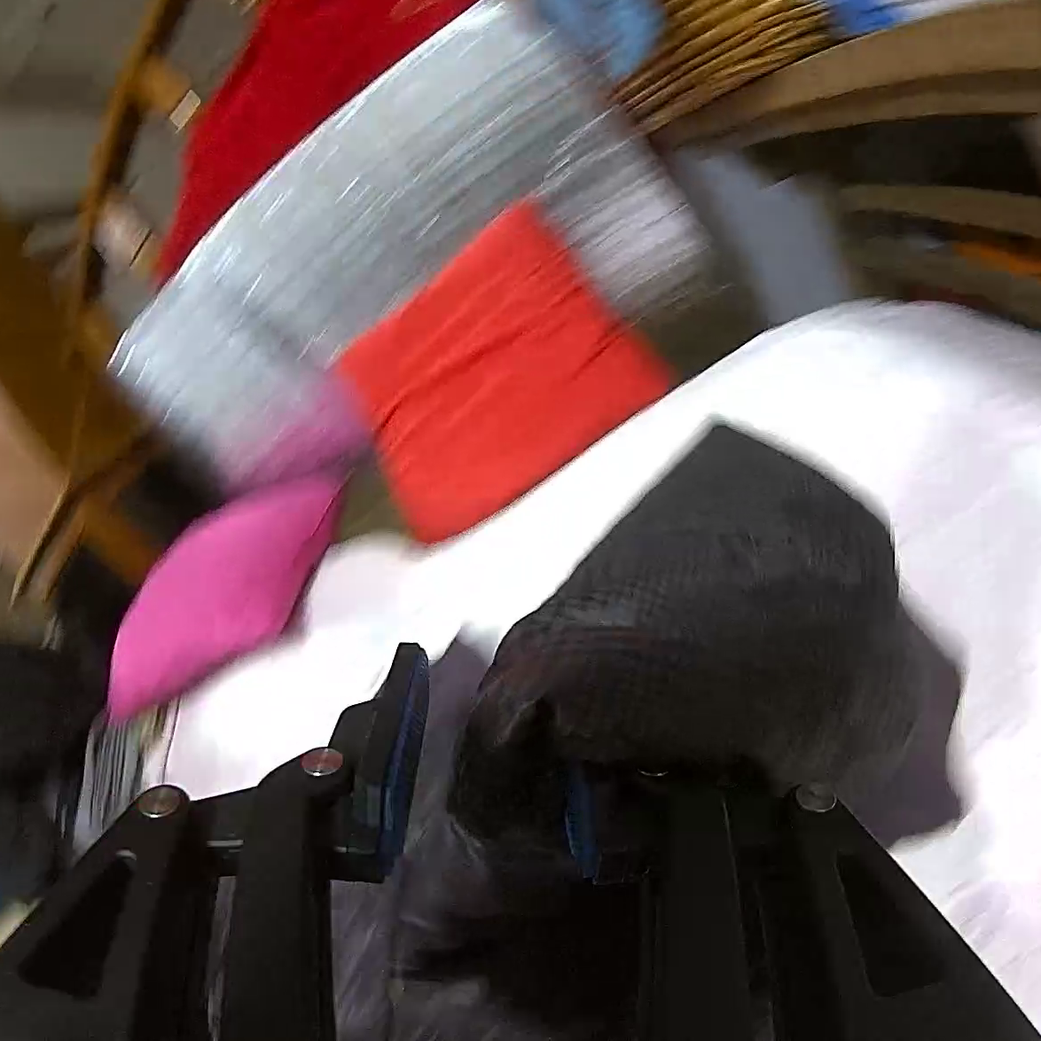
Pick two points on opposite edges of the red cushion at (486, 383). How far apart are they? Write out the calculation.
Physical size ~ 38.5 cm
Endpoints: (383, 470), (594, 294)
Size in pixels = sqrt((594 - 383)**2 + (470 - 294)**2) = 275 px
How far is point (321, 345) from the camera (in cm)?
85.2
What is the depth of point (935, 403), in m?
0.29
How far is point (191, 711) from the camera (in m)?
0.62
